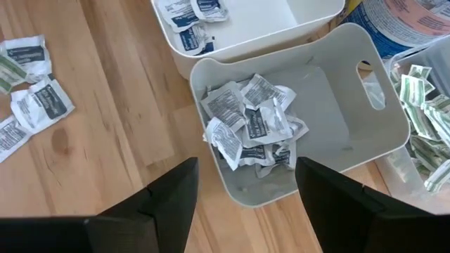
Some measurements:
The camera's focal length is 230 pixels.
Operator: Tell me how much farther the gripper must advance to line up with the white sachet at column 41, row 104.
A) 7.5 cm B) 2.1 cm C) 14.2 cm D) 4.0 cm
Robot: C)
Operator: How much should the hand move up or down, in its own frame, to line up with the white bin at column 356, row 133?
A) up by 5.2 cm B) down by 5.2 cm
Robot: B)
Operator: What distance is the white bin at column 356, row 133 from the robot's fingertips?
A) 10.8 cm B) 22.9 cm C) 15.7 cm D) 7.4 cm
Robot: B)
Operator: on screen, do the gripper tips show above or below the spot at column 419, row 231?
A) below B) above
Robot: B)
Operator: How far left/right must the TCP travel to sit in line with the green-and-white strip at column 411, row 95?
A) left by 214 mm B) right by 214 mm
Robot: B)
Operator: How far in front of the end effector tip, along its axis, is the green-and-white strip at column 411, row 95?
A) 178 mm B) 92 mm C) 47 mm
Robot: A)
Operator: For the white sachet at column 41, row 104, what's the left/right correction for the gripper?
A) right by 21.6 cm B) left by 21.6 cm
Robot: B)
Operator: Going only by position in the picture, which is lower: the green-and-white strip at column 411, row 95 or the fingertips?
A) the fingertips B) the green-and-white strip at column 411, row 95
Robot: A)
